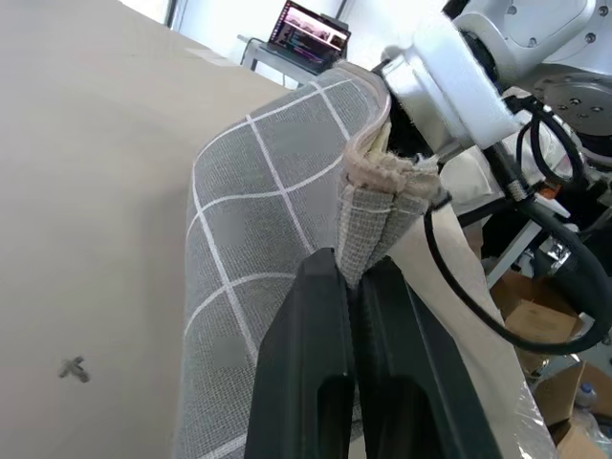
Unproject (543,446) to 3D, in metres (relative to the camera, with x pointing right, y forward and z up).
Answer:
(0.116, 0.182, -0.106)

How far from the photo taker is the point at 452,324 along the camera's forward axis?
23.7 cm

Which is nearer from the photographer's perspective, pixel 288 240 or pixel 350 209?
pixel 350 209

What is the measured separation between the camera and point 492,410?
189 millimetres

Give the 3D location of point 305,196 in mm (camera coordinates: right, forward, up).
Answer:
(0, 144, 13)

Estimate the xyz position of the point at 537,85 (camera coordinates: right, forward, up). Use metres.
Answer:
(0.135, 0.217, 0.084)

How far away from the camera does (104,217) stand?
0.171 metres

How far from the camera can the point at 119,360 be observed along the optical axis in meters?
0.117

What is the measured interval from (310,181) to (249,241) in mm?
35

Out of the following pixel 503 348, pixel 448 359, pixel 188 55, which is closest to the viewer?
pixel 448 359

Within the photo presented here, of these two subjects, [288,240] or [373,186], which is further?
[288,240]

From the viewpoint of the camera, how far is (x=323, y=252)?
0.080 meters

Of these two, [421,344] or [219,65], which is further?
[219,65]

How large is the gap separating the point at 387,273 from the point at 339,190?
0.061ft

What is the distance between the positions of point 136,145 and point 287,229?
0.511 feet

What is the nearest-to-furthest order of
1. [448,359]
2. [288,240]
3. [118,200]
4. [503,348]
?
[448,359] < [288,240] < [118,200] < [503,348]

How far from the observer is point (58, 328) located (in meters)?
0.119

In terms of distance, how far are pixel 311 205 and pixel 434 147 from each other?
0.071 metres

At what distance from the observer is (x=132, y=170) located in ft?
0.703

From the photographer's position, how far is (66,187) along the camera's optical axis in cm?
17.7

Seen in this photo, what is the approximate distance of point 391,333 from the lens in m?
0.064

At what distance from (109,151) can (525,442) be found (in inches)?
10.64
